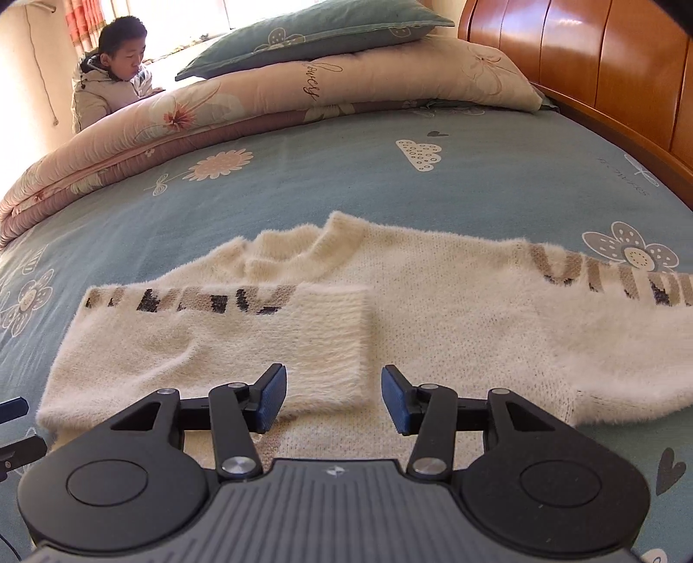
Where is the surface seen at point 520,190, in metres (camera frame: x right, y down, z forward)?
(0.248, -0.143, 0.363)

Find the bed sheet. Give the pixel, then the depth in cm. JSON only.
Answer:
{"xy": [302, 173], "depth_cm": 47.3}

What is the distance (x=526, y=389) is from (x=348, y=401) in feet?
0.385

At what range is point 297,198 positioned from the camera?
417mm

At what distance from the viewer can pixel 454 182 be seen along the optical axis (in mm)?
390

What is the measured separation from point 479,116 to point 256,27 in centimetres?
61.9

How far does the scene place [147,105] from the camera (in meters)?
0.605

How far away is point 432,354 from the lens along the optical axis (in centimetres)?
21.5

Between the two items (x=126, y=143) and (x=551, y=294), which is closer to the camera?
(x=551, y=294)

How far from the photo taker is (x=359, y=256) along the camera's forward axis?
0.296 meters

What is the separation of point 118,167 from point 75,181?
0.180 m

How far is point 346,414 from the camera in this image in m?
0.197

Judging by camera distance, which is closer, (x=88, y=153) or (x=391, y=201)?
(x=391, y=201)

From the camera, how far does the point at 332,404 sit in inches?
7.95

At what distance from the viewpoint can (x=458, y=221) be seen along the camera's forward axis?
1.087 feet

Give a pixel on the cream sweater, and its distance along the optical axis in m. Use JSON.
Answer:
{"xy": [433, 312], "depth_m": 0.240}

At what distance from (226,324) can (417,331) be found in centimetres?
15.5

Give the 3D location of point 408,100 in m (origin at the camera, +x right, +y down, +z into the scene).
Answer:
(0.173, -0.465, 0.647)

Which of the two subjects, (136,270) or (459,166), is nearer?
(136,270)
